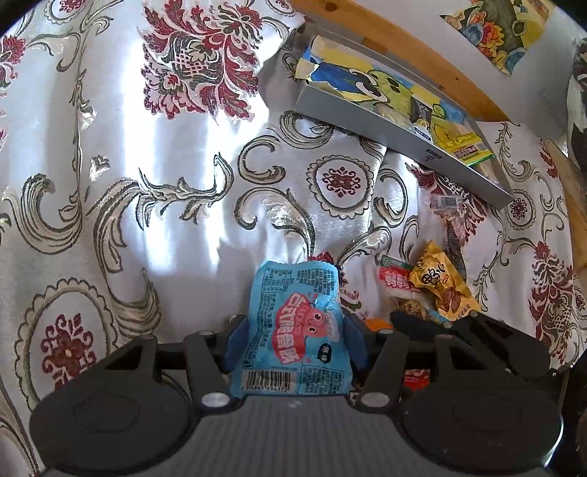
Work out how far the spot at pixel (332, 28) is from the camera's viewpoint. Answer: 35 centimeters
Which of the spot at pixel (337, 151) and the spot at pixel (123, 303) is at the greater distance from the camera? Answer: the spot at pixel (337, 151)
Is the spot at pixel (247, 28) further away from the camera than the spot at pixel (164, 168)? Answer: yes
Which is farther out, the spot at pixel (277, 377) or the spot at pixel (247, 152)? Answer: the spot at pixel (247, 152)
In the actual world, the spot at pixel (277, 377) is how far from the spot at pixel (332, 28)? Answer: 51 centimeters
